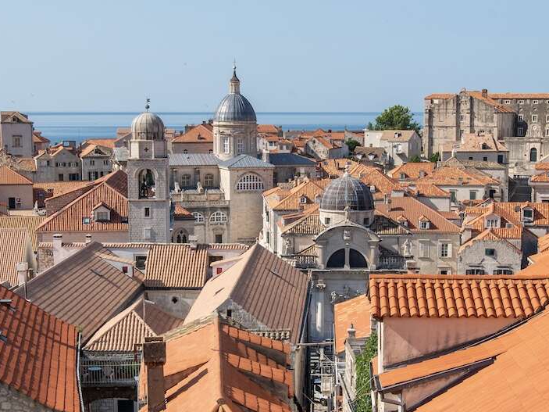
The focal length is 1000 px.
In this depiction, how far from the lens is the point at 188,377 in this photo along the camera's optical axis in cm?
1659

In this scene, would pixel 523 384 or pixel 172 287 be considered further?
pixel 172 287

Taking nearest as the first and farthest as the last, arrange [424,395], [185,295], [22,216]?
1. [424,395]
2. [185,295]
3. [22,216]

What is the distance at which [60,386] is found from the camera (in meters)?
14.3

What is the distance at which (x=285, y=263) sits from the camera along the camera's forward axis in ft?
117

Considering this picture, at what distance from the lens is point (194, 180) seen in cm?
6232

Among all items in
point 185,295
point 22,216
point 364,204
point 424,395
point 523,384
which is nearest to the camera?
point 523,384

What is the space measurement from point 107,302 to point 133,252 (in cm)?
687

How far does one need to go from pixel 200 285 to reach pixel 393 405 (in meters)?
20.1

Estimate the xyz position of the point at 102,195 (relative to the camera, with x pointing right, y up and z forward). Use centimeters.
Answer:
(-832, 54, 4985)

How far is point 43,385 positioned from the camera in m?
13.9

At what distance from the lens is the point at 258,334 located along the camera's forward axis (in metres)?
21.6

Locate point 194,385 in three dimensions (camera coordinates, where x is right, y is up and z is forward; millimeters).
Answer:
(-1245, -2818, 16030)

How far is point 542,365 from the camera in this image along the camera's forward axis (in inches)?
349

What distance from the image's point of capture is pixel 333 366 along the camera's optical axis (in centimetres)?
2073

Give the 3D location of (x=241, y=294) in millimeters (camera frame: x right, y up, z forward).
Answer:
(-766, -2087, 23935)

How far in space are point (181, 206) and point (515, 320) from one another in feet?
152

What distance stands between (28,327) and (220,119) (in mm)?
48008

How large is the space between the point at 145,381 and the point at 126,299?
11190mm

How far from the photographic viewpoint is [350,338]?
60.7 ft

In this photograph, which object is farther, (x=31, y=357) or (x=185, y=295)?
(x=185, y=295)

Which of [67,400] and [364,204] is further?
[364,204]

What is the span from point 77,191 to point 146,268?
3176 cm
